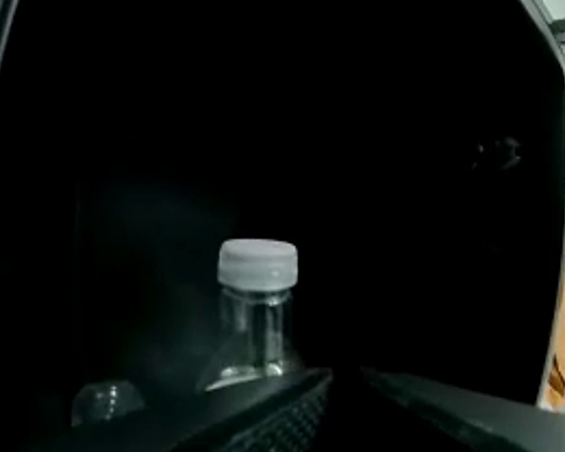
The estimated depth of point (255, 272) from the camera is 16.0 centimetres.
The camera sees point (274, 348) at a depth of 17.2 centimetres.
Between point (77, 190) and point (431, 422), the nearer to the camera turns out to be point (431, 422).
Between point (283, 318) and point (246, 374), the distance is 3.7 centimetres.
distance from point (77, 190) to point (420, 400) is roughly 32.9 centimetres
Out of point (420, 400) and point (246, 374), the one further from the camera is point (246, 374).
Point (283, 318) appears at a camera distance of 17.5 centimetres.
